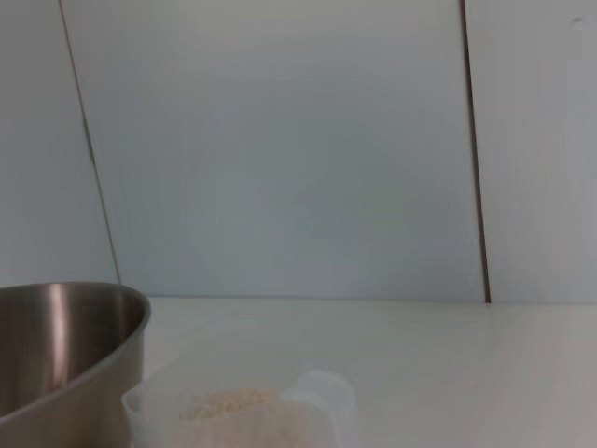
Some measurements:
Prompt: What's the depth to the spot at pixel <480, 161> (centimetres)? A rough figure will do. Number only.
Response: 46

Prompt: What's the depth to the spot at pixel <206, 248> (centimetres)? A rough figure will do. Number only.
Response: 59

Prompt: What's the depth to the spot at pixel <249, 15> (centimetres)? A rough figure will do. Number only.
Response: 51

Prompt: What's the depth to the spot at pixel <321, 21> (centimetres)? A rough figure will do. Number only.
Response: 48

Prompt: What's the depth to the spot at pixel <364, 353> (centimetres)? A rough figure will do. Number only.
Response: 44

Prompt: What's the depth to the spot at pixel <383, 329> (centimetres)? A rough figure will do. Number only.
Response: 48

